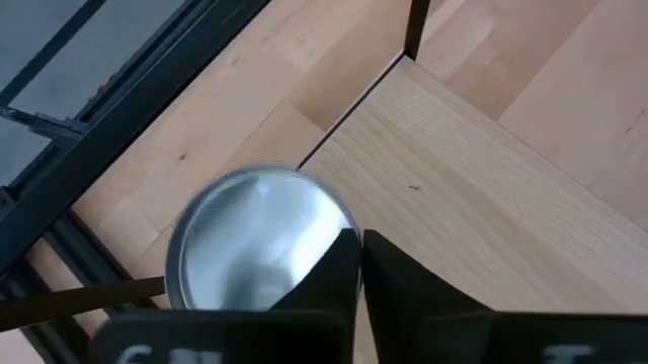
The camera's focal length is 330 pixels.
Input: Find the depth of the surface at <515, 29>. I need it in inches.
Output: 9.8 inches.
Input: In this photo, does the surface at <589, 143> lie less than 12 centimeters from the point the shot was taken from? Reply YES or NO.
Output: NO.
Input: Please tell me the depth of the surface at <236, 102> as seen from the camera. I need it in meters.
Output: 0.266 meters.
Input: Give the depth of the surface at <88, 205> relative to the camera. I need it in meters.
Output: 0.266 meters.
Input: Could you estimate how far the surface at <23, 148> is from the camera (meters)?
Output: 0.260 meters.
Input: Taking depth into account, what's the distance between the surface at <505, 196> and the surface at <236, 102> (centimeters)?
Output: 20.7 centimeters.
